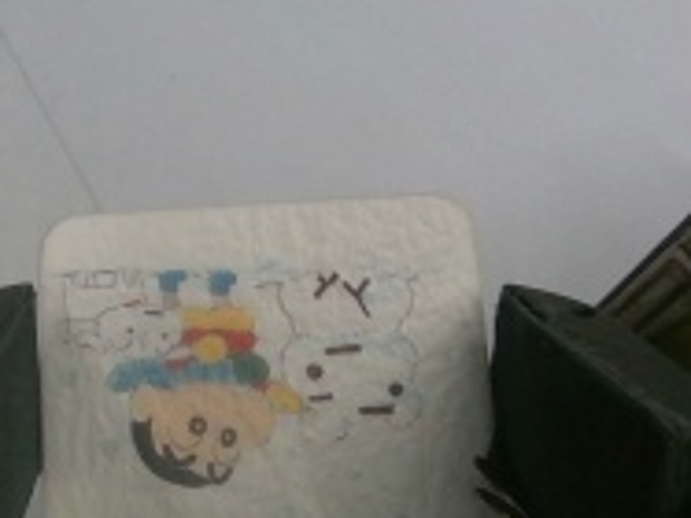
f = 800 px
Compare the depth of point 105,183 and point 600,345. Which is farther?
Point 105,183 sits farther back.
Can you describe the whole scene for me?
A whitish, rounded-corner item printed with upside-down cartoon figures lies on a plain pale surface. Dark gripper fingers show at the left and right edges of the view. Part of something brownish with a dark edge is visible at the far right.
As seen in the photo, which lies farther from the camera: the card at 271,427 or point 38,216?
The farther one is point 38,216.
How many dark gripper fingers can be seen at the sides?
Two dark gripper fingers can be seen.
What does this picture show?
It shows a pale item with a colourful cartoon print on a light surface, seen between two dark gripper fingers.
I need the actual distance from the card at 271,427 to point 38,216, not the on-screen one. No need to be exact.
approx 163 mm
